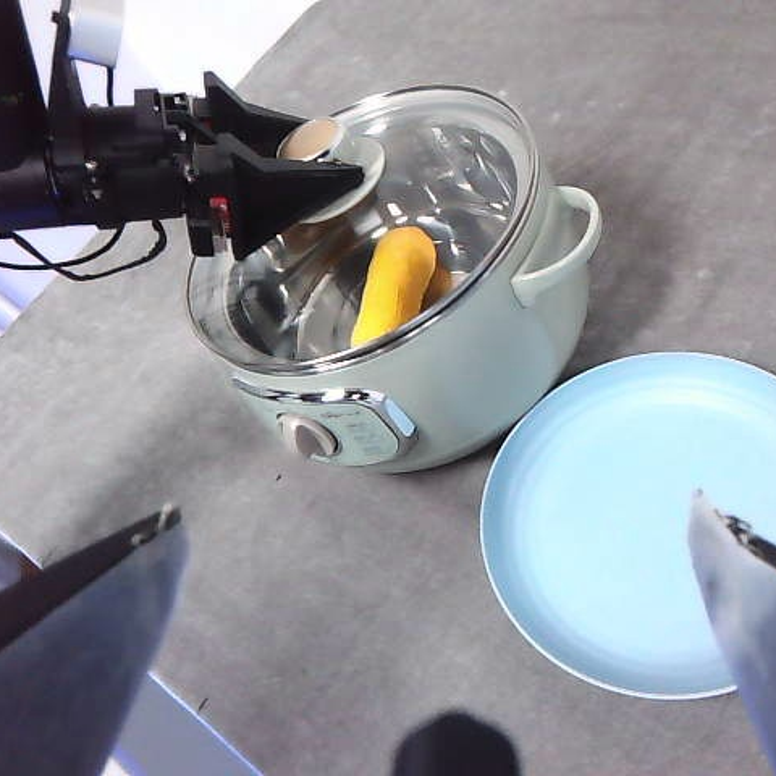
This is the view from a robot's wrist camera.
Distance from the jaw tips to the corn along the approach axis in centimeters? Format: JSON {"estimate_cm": 36.4}
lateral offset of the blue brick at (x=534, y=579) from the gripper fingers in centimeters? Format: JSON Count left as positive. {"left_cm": null}
